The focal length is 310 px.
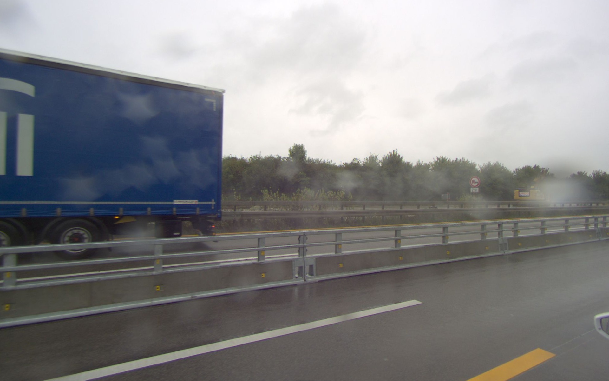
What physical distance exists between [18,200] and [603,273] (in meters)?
18.7

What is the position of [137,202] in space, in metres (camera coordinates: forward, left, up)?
(7.12, 3.86, -0.20)

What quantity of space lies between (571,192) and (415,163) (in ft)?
149

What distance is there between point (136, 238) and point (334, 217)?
38.3 ft

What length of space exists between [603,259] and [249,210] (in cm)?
1289

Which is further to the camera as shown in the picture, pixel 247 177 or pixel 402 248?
pixel 247 177

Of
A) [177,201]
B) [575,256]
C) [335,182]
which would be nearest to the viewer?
[177,201]

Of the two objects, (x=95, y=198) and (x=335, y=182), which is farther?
(x=335, y=182)

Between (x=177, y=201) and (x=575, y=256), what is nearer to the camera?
(x=177, y=201)

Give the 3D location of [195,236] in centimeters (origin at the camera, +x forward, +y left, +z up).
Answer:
(439, 156, -59)

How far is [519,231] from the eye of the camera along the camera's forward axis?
9594 mm

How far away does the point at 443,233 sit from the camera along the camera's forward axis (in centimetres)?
723

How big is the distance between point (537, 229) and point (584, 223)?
304 centimetres

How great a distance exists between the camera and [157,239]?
4.18 m

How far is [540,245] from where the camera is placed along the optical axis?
844 centimetres

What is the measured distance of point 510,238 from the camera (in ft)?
28.5

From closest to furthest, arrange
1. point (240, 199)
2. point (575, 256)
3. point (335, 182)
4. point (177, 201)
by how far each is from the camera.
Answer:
point (177, 201) → point (240, 199) → point (575, 256) → point (335, 182)

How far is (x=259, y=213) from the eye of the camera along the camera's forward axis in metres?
8.48

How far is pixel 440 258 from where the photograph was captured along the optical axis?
23.0 ft

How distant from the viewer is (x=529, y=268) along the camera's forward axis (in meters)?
8.35

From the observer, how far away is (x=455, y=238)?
22.9 ft

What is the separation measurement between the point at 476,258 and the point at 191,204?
23.7 feet

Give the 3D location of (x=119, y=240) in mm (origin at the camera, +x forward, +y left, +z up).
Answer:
(3952, 2372, -580)
